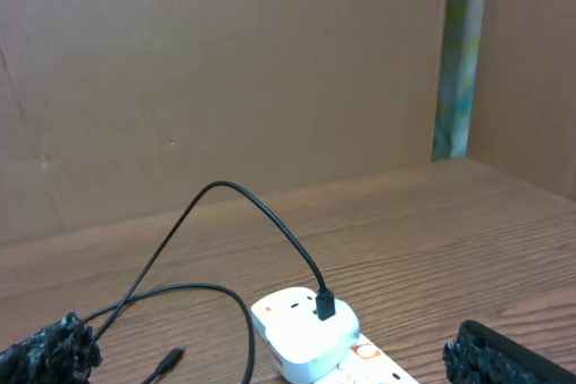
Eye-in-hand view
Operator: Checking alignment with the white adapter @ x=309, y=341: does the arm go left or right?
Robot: right
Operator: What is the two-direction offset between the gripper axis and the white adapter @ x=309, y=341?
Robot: 0.022 m right, then 0.129 m down
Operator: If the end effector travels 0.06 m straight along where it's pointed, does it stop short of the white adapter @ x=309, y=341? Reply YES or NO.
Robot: YES
